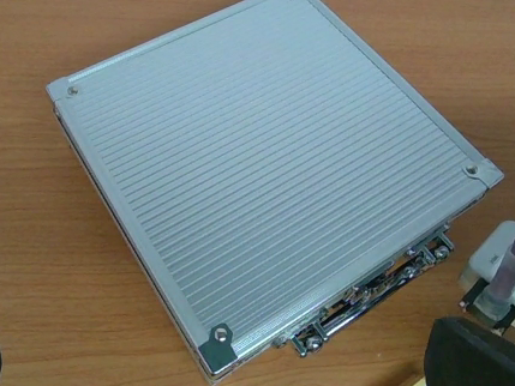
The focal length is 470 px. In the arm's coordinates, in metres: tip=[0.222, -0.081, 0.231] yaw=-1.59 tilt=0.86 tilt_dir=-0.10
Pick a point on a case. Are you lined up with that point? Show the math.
Case: at (268, 175)
Where the gripper would land, going straight down: (181, 376)
Error right in the image ≈ 0.045 m
Error up in the image ≈ 0.103 m
Image right, in the arm's axes = (cos(yaw), sin(yaw)) = (cos(-1.59), sin(-1.59)) = (-0.019, -1.000)
Image up, in the arm's axes = (-sin(yaw), cos(yaw)) = (1.000, -0.019)
Move = error right × image right + error up × image up = 0.045 × (-0.019, -1.000) + 0.103 × (1.000, -0.019) = (0.102, -0.047) m
Goal = tip + move = (0.222, -0.081) + (0.102, -0.047) = (0.324, -0.128) m
Length of the move = √(0.102² + (-0.047)²) = 0.112 m
Lined up (within 0.02 m)? 0.112 ≥ 0.02, so no
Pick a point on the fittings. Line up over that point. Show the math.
Fittings: at (371, 294)
Where the gripper would land, going straight down: (181, 376)
Error right in the image ≈ 0.104 m
Error up in the image ≈ 0.041 m
Image right, in the arm's axes = (cos(yaw), sin(yaw)) = (cos(-1.59), sin(-1.59)) = (-0.019, -1.000)
Image up, in the arm's axes = (-sin(yaw), cos(yaw)) = (1.000, -0.019)
Move = error right × image right + error up × image up = 0.104 × (-0.019, -1.000) + 0.041 × (1.000, -0.019) = (0.039, -0.105) m
Goal = tip + move = (0.222, -0.081) + (0.039, -0.105) = (0.261, -0.186) m
Length of the move = √(0.039² + (-0.105)²) = 0.112 m
Lined up to begin with (within 0.02 m)? 0.112 ≥ 0.02, so no
